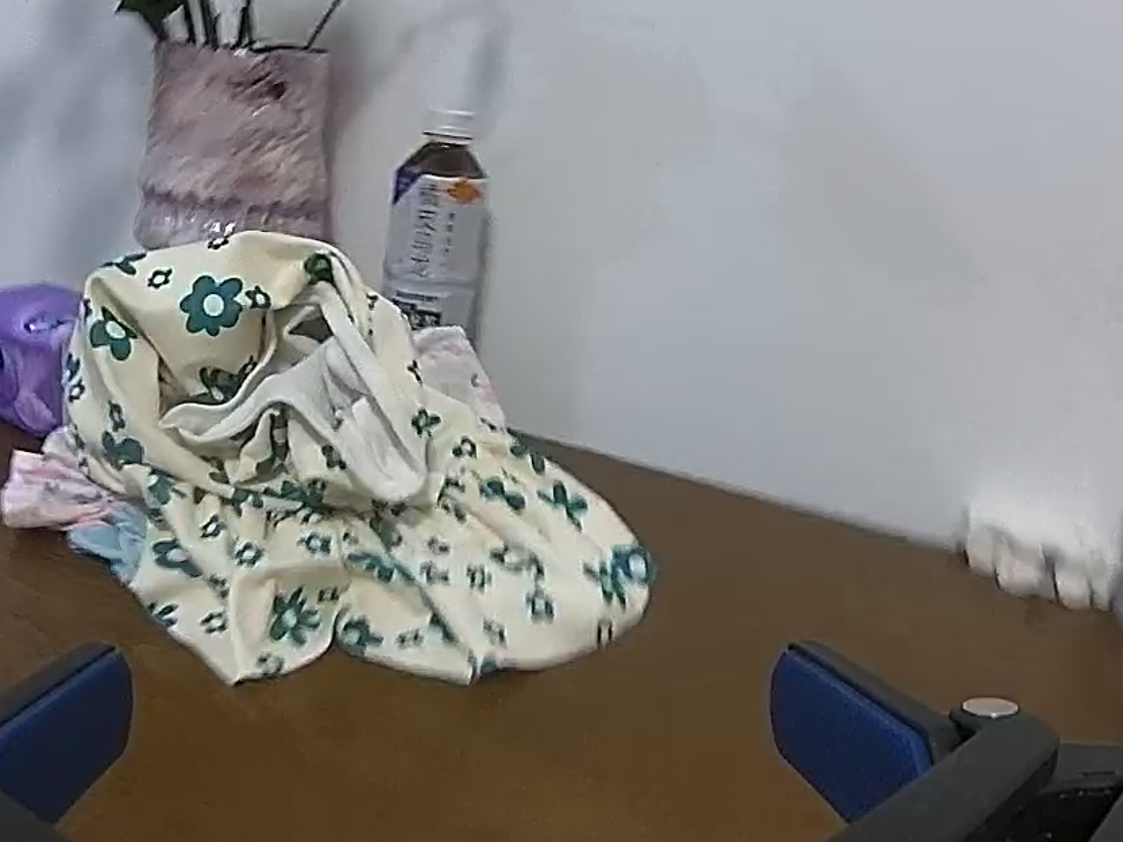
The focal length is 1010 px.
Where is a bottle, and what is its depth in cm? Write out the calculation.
Position in the image: (437, 209)
Endpoints: (392, 212), (485, 223)
Span in the image = √((485 − 392)² + (223 − 212)²) = 94 px
True span ≈ 6.0 cm
Depth = focal length × true span ÷ span in the image = 1010 × 6.0 ÷ 94 = 64.5 cm
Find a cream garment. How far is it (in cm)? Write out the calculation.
Position in the image: (242, 386)
Endpoints: (182, 640), (424, 383)
Span in the image = √((424 − 182)² + (640 − 383)²) = 353 px
True span ≈ 16.4 cm
Depth = focal length × true span ÷ span in the image = 1010 × 16.4 ÷ 353 = 46.9 cm
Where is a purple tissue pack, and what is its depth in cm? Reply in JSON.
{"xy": [2, 343], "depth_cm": 57.6}
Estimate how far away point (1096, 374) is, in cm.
54.6
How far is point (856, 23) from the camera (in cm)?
55.8
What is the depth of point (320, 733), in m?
0.363
